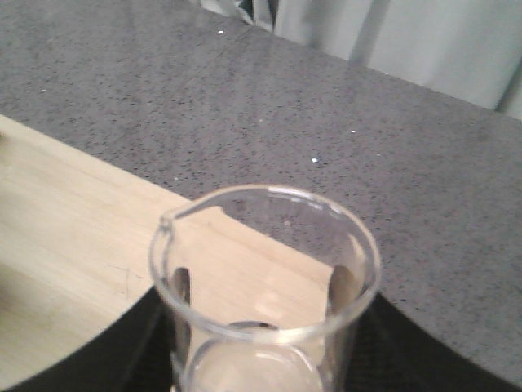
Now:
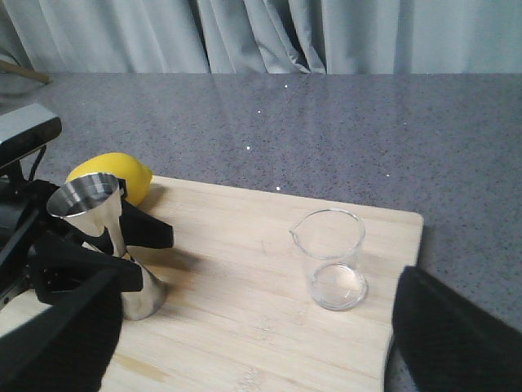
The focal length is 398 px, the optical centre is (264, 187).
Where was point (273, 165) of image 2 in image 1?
[178, 141]
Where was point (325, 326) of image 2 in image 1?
out of view
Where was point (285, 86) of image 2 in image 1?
[219, 32]
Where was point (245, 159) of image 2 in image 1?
[141, 120]
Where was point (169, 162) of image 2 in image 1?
[23, 92]
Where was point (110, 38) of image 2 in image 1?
out of view
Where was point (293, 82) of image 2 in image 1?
[230, 29]
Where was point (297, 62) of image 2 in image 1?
[241, 6]
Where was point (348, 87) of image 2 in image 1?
[296, 61]
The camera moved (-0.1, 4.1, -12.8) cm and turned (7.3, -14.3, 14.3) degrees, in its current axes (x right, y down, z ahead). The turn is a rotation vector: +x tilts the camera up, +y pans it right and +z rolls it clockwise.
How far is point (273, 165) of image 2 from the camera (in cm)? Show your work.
In image 1: (178, 141)
Lens distortion: small
Without the rotation = (178, 141) rotated by (-7.3, 14.3, -14.3) degrees = (276, 202)
Disparity in y = 202 − 165 = 37 px
Pixels from centre = 202 − 187 = 15 px
Depth = (focal length × move down − pixels from centre × move ahead) ÷ disparity = (398 × 4.1 − 15 × (-12.8)) ÷ 37 = (1631.8 − (-192)) ÷ 37 = 1823.8 ÷ 37 = 49.3 cm
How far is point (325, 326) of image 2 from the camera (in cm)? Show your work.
In image 1: out of view, so can't triangulate
Estimated depth ≈ 28.7 cm
